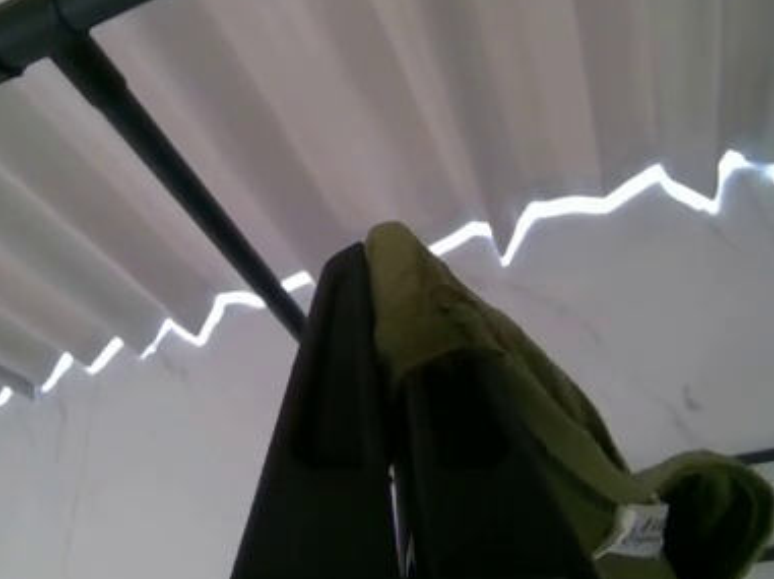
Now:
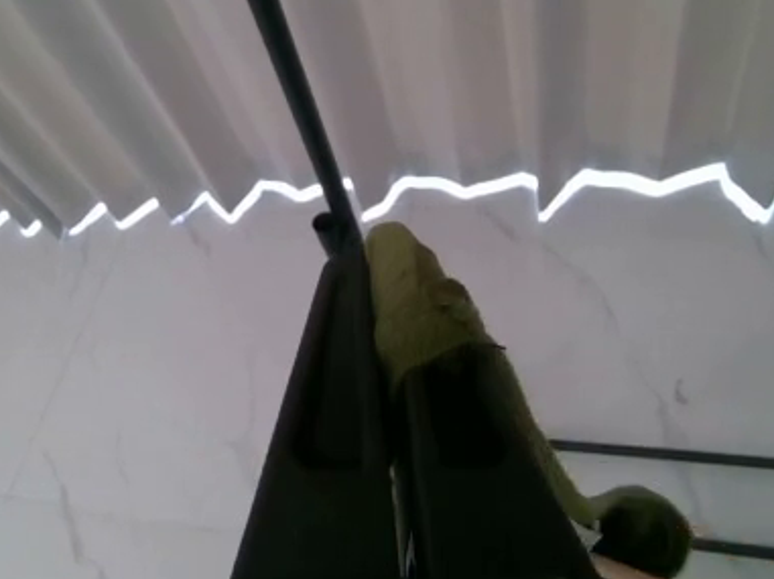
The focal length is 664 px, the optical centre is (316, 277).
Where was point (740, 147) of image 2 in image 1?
[670, 146]
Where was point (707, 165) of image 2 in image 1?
[645, 170]
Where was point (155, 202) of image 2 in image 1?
[119, 341]
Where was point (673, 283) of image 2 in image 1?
[648, 292]
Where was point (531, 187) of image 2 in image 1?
[485, 235]
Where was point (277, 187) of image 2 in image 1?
[238, 299]
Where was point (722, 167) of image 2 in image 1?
[659, 169]
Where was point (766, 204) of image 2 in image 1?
[711, 193]
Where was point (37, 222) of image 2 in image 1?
[6, 389]
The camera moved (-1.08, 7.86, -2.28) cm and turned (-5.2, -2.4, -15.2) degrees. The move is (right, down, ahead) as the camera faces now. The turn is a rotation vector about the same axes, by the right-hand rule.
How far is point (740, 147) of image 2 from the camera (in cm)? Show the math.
In image 1: (670, 146)
Lens distortion: small
Corrected for the turn = (670, 146) rotated by (5.2, 2.4, 15.2) degrees = (744, 185)
Parallax in y = 185 - 147 = 38 px
Pixels from centre = 185 - 277 = -92 px
Depth = (focal length · move down - pixels from centre · move ahead) / parallax = (664 · 7.86 - (-92) · (-2.28)) / 38 = (5219.04 - 209.76) / 38 = 5009.28 / 38 = 131.8 cm
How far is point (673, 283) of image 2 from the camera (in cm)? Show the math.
In image 1: (648, 292)
Lens distortion: small
Corrected for the turn = (648, 292) rotated by (5.2, 2.4, 15.2) degrees = (674, 324)
Parallax in y = 324 - 283 = 41 px
Pixels from centre = 324 - 277 = 47 px
Depth = (focal length · move down - pixels from centre · move ahead) / parallax = (664 · 7.86 - 47 · (-2.28)) / 41 = (5219.04 - (-107.16)) / 41 = 5326.2 / 41 = 129.9 cm
